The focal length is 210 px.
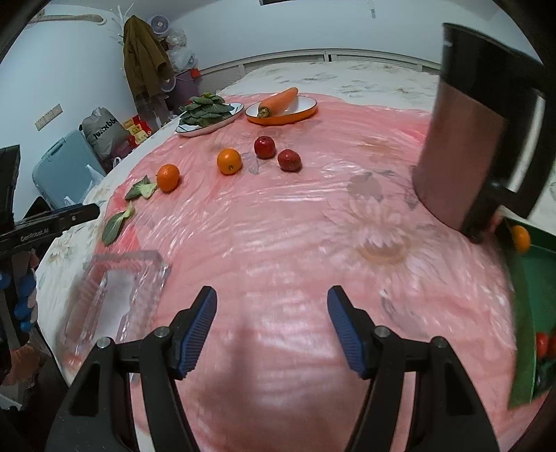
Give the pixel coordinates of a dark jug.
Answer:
(476, 139)

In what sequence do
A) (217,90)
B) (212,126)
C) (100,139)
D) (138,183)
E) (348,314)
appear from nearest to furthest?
1. (348,314)
2. (138,183)
3. (212,126)
4. (100,139)
5. (217,90)

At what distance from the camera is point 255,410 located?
0.11 meters

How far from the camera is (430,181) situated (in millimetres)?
209

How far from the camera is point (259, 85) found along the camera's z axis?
27.79 inches

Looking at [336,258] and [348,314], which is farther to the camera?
[336,258]

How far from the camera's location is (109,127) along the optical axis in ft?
3.40

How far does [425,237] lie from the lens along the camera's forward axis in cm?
18.3

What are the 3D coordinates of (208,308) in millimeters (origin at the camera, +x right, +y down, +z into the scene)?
(-33, 39, 103)

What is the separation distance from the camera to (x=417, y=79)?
0.64m

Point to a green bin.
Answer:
(525, 313)

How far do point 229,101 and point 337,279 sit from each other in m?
0.65

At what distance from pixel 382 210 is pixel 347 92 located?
496mm

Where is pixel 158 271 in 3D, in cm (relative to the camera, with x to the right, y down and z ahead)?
(-12.4, 4.1, 20.8)

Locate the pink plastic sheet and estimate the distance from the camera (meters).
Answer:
(295, 216), 0.227 meters

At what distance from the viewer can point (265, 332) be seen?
0.485 ft

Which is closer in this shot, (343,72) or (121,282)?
(121,282)

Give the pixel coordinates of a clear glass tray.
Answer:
(115,296)

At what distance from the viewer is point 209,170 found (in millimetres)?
329

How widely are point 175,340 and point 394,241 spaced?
0.648 feet

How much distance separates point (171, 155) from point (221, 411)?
44.9cm
